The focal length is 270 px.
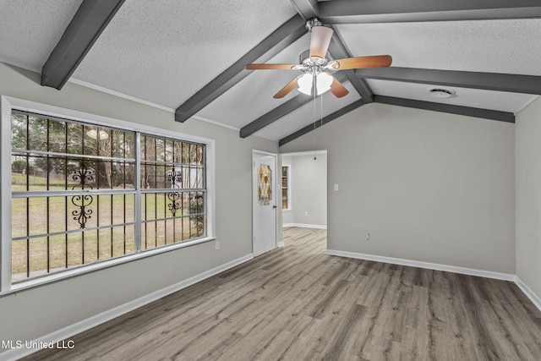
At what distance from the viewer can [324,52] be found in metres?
2.17

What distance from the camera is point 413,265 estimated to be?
4.53 meters

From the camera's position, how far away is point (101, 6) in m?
1.79

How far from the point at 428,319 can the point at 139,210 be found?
3.36 metres

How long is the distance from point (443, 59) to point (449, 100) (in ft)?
4.89

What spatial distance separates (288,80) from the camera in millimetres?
3564

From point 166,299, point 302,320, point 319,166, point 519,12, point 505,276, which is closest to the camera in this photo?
point 519,12

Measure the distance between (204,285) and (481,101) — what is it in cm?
451

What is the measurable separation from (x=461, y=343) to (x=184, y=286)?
3.07m

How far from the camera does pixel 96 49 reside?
2.26 metres

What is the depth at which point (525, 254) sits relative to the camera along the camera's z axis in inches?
137

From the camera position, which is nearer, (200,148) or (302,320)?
(302,320)

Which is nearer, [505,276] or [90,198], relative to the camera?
[90,198]

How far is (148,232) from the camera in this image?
11.1ft

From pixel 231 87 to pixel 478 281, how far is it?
431 cm

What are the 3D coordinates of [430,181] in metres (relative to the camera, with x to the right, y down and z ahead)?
(2.60, 0.01, 4.40)

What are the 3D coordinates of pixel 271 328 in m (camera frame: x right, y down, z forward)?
(0.01, 1.42, 2.61)

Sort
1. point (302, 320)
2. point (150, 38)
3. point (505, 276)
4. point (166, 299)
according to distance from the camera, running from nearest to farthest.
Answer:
point (150, 38) < point (302, 320) < point (166, 299) < point (505, 276)

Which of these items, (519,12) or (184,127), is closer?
(519,12)

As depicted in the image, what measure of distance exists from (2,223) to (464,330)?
13.4 ft

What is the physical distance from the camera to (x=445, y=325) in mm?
2646

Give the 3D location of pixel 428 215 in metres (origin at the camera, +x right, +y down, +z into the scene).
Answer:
(2.58, 0.56, 4.41)

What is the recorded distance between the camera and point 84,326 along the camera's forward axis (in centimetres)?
255
